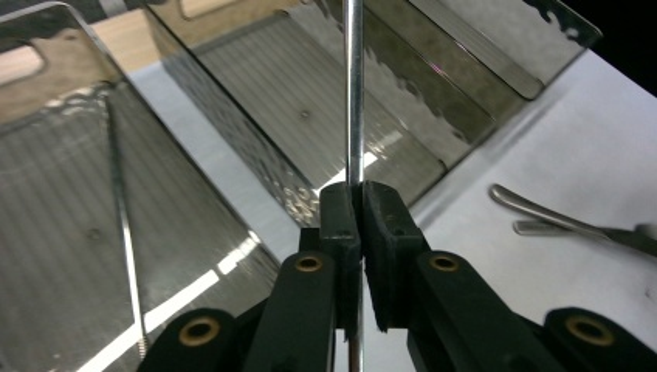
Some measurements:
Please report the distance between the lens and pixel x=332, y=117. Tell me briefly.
It's 12.8 inches away.
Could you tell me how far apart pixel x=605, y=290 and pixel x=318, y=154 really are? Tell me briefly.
approx 11.1 inches
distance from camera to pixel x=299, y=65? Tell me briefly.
13.7 inches.
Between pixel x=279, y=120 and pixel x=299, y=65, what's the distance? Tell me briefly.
Around 2.9 inches.
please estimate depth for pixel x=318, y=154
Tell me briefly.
I'd say 12.0 inches.
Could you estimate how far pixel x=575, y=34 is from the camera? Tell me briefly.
Roughly 13.8 inches.
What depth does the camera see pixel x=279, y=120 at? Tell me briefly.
About 12.3 inches from the camera.
